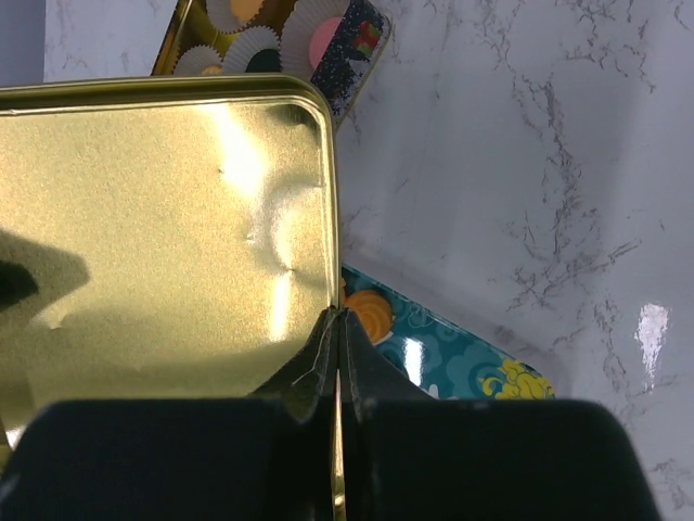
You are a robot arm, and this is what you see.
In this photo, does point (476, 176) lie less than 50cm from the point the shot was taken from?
Yep

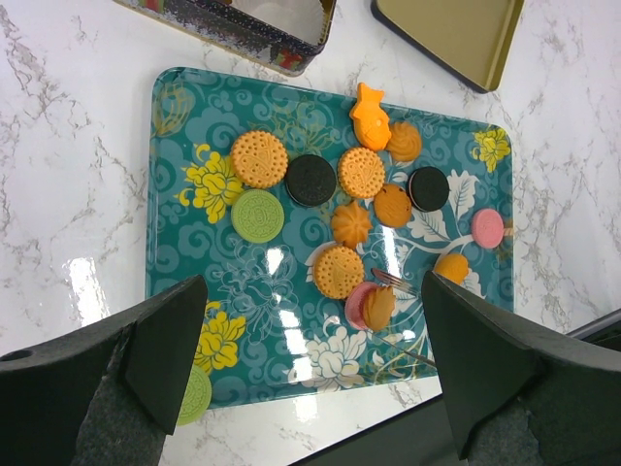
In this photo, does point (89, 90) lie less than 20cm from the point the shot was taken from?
Nope

